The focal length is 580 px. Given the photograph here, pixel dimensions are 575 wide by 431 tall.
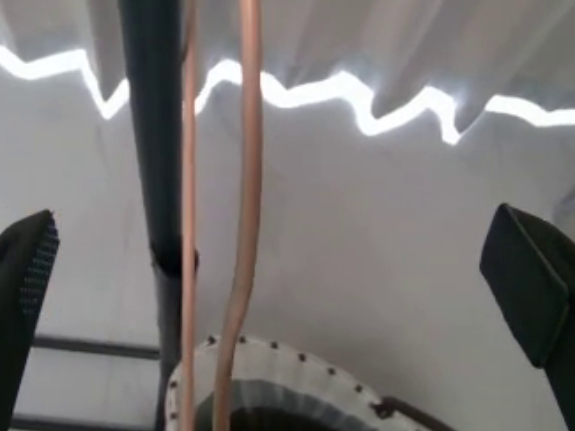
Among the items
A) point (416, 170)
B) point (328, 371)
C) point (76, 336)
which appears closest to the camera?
point (328, 371)

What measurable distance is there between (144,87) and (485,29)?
3.343ft

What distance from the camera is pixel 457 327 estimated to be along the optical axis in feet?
3.802

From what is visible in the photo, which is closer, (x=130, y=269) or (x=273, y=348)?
(x=273, y=348)

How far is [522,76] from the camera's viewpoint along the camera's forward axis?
4.095ft

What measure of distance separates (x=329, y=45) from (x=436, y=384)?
690 mm

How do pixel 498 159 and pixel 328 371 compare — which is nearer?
pixel 328 371

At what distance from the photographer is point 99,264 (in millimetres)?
1061

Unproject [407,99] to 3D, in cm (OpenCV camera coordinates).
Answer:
(25.0, -24.6, 126.7)

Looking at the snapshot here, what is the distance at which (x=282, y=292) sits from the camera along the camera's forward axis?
43.70 inches

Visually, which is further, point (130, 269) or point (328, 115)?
point (328, 115)

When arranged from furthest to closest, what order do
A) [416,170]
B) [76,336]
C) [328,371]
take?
[416,170], [76,336], [328,371]

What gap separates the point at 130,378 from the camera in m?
0.985

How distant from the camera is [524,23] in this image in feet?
3.520

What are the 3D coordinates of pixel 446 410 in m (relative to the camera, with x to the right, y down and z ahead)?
(0.295, 0.369, 1.094)

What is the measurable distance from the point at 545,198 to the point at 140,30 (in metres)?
1.270

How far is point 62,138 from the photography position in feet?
3.751

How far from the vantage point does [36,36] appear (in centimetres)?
112.0

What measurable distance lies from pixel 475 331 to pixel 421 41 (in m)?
0.566

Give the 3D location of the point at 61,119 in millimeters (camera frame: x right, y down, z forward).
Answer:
(-474, -201, 1157)

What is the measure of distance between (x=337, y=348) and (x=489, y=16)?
0.662 meters

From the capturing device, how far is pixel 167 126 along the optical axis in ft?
0.787

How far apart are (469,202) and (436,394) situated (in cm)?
41.7
